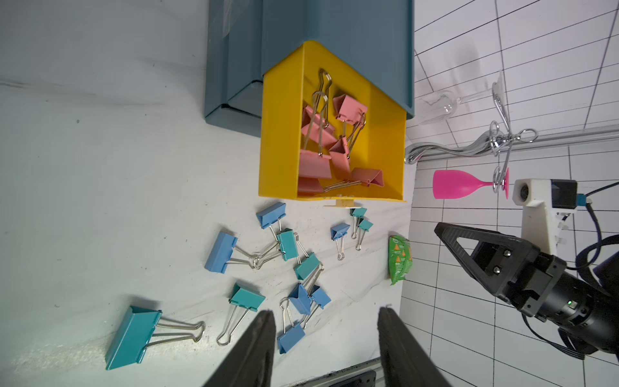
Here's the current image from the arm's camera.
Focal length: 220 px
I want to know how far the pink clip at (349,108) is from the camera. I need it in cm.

~27.0 centimetres

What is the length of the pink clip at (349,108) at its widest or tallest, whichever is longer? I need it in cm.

~4.5 centimetres

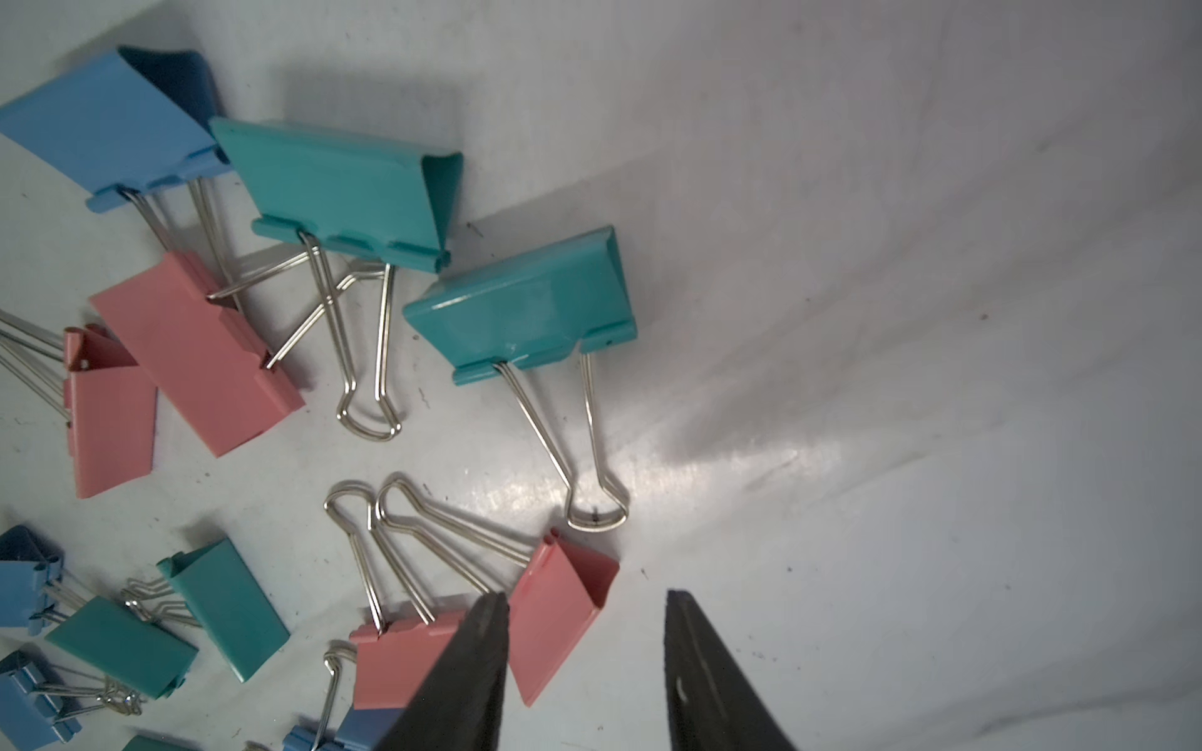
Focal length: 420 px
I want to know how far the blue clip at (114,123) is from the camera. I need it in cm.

~10.4 centimetres

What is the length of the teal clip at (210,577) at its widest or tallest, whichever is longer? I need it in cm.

~5.0 centimetres

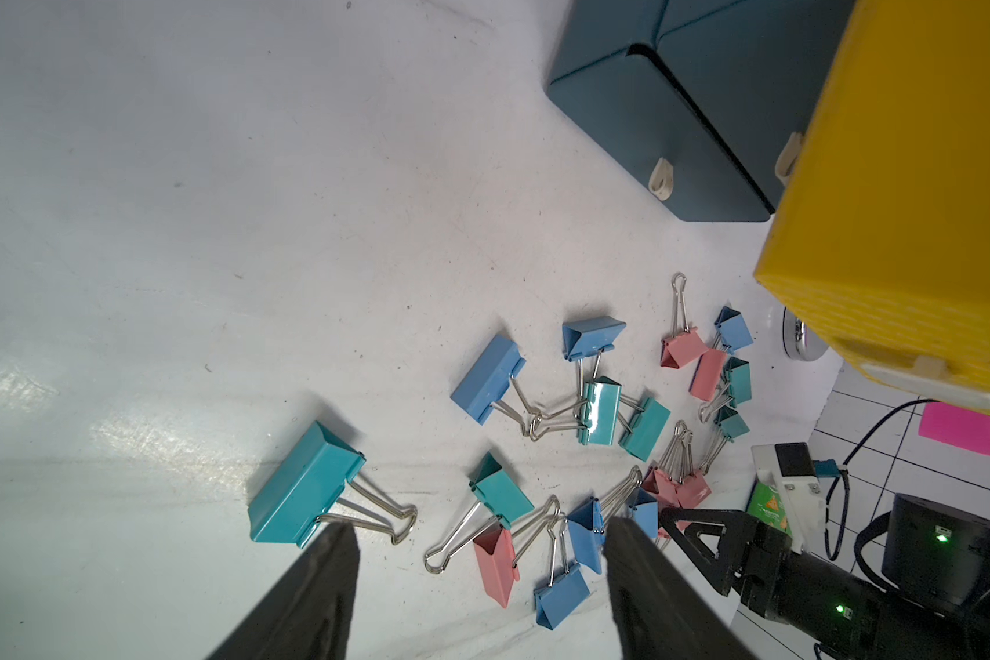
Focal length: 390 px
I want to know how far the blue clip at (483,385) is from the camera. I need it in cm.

~24.6 centimetres

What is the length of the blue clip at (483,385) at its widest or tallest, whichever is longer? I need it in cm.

~5.0 centimetres

